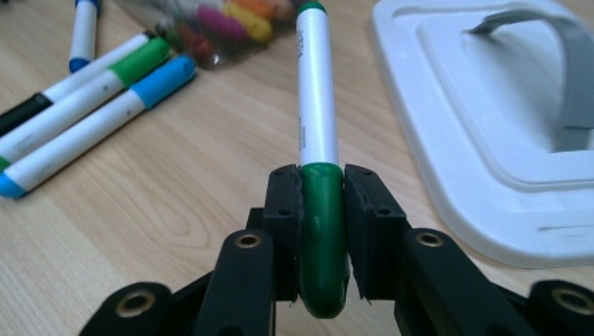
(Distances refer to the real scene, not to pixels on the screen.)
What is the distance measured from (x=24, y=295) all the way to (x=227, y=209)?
100 mm

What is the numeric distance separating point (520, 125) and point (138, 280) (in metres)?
0.23

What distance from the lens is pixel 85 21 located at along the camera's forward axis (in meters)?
0.24

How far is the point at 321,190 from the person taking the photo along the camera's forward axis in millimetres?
94

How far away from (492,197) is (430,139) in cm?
4.5

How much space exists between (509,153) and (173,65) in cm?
22.0

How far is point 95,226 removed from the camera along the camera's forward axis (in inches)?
6.36

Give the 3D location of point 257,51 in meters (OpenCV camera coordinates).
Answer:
(-0.031, -0.092, 0.243)

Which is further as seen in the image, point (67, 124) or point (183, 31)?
point (183, 31)

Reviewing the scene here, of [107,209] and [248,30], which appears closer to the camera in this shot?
[107,209]

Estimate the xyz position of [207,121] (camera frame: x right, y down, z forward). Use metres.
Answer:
(-0.059, -0.031, 0.204)

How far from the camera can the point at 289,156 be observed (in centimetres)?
18.8

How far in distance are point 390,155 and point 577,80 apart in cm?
10.7

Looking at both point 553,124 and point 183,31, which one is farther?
point 183,31

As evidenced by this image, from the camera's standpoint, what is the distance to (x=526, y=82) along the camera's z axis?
0.698ft

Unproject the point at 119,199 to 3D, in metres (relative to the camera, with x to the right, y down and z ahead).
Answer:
(-0.099, 0.017, 0.171)

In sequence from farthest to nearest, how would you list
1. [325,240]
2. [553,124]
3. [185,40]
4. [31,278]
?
[185,40], [553,124], [31,278], [325,240]

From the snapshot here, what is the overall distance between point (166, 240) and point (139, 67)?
5.18 inches

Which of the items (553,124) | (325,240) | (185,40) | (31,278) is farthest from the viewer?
(185,40)

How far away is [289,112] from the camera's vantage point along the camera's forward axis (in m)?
0.21

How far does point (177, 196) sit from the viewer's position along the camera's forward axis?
0.17 m

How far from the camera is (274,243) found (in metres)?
0.07

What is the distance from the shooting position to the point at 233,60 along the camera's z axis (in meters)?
0.23
